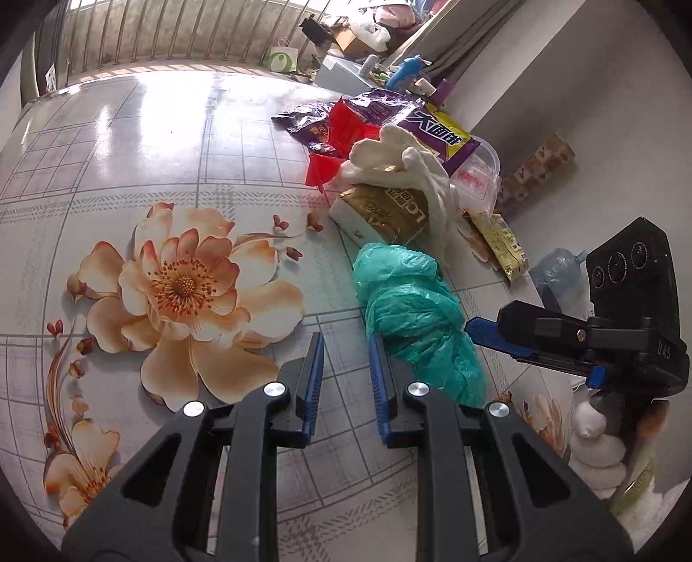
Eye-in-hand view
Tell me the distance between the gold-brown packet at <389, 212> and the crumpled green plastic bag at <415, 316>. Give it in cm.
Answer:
approximately 9 cm
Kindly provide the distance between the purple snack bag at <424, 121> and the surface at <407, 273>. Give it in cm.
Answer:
approximately 27 cm
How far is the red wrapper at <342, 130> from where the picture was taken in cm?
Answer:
approximately 22 cm
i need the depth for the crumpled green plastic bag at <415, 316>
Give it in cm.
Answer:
approximately 12 cm
